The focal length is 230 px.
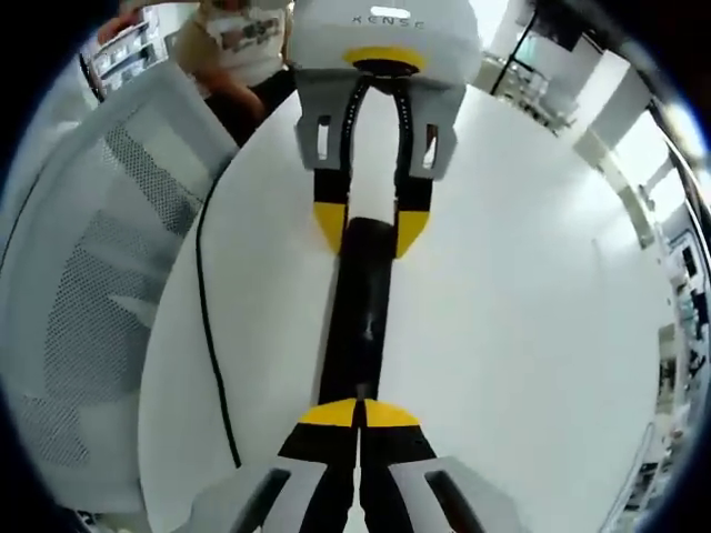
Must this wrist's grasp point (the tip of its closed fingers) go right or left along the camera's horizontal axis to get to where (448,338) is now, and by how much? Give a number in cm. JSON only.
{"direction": "right", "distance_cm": 5.9}

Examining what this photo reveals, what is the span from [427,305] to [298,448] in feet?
0.470

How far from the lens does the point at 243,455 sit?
12.2cm

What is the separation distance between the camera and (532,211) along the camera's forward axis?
0.240 metres

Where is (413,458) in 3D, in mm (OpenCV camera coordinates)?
(17, 51, 54)

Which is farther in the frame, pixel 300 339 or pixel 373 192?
pixel 373 192

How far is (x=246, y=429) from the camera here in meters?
0.131

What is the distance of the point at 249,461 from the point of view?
0.399 ft

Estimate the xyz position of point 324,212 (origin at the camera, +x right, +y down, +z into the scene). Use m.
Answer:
(-0.021, -0.047, 0.147)

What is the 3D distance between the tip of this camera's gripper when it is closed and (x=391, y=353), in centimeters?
3.8

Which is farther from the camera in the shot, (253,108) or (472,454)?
(253,108)

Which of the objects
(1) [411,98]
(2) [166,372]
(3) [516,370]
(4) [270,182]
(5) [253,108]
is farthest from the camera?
(5) [253,108]

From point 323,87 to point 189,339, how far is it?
0.194 m

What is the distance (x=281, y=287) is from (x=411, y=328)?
102 mm

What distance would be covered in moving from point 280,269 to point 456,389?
165mm

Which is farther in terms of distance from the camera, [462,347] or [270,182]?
[270,182]

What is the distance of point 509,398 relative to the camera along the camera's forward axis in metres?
0.157

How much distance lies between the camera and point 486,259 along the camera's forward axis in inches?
7.90

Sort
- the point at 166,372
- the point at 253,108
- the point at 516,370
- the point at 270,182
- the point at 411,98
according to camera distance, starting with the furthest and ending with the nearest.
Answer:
the point at 253,108 > the point at 270,182 > the point at 516,370 > the point at 166,372 > the point at 411,98

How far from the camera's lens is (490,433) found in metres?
0.145

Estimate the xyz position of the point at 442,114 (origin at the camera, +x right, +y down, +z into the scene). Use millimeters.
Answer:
(46, -92, 97)

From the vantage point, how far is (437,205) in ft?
0.704

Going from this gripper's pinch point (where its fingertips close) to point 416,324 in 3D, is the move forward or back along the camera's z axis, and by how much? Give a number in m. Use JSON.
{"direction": "forward", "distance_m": 0.044}

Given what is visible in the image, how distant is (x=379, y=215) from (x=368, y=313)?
0.094 meters

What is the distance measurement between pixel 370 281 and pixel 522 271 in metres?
0.169

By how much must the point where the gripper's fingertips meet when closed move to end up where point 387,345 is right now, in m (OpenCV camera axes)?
(0.010, -0.011, 0.036)

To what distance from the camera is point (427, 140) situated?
0.363 feet
